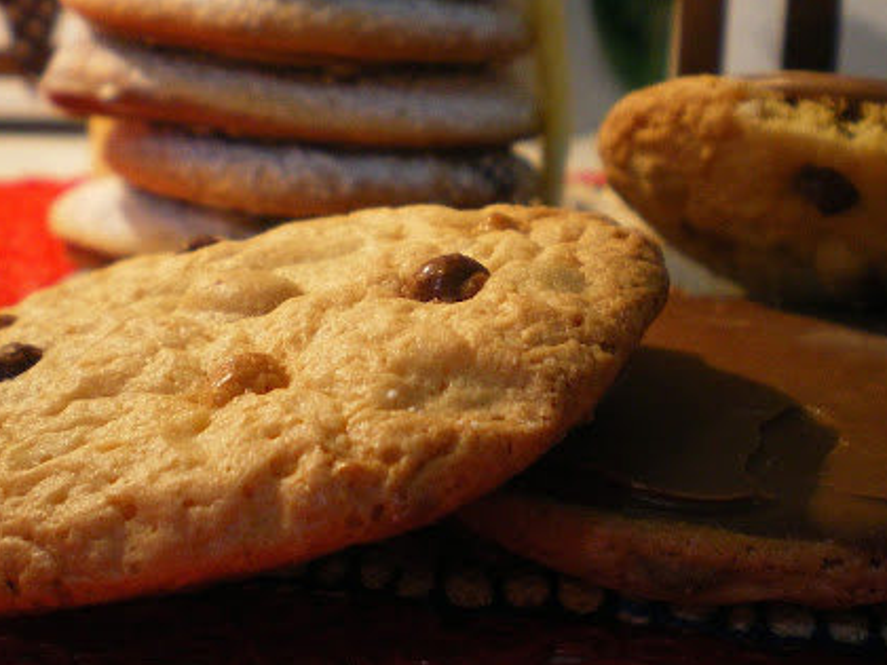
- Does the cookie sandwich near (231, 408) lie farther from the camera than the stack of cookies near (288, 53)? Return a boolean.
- False
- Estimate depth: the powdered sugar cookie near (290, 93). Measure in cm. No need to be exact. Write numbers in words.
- Twenty-three centimetres
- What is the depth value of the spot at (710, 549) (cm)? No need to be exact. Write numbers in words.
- Seventeen centimetres
